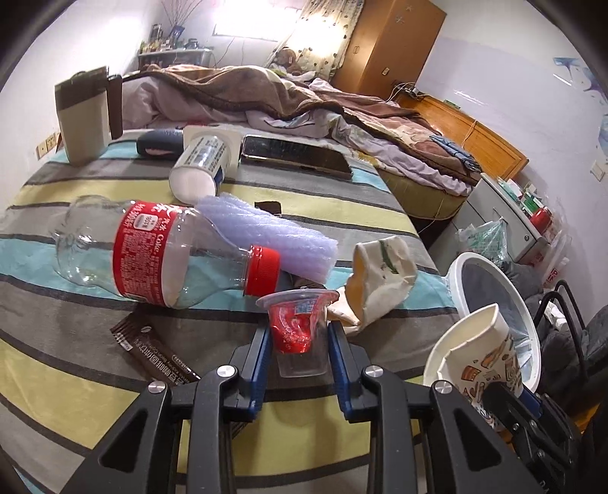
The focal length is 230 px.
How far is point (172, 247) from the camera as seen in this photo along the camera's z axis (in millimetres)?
101

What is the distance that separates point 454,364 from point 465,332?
20mm

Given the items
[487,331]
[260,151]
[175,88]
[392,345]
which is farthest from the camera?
[175,88]

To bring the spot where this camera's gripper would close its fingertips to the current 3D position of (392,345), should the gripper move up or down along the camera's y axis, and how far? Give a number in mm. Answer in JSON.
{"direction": "down", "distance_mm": 25}

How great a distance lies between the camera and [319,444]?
0.343ft

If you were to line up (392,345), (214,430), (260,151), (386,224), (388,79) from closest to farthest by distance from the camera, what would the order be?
(214,430) < (392,345) < (386,224) < (260,151) < (388,79)

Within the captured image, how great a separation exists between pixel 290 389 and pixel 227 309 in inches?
2.53

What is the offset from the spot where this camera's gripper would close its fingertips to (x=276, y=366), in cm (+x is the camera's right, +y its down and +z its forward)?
(-1.5, 2.5, 0.0)

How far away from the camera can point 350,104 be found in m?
1.27

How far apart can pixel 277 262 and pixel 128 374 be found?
113 millimetres

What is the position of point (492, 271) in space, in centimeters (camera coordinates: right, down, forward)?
(32.9, 0.9, 30.4)

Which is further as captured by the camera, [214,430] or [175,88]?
[175,88]

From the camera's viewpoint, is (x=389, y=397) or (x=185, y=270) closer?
(x=389, y=397)

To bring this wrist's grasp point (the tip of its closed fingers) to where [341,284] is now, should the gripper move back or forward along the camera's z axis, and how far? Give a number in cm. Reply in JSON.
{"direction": "forward", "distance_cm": 5.5}

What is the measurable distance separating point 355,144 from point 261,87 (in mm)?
411

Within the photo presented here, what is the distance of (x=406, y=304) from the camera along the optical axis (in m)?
0.19

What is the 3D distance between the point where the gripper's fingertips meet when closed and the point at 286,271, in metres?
0.04

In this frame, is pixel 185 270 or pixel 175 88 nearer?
pixel 185 270

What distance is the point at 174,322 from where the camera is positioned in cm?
12.7

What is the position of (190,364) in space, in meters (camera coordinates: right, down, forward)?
(-0.064, 0.056, 0.115)

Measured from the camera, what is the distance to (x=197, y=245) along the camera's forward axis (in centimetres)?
11.3

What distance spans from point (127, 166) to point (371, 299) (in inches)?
11.82

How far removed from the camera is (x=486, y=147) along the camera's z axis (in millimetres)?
960

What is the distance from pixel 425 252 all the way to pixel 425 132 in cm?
118.9

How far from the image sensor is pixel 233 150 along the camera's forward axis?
0.672 ft

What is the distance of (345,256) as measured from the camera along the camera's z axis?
20.6cm

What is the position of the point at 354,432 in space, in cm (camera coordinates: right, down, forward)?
(3.2, 10.0, 11.3)
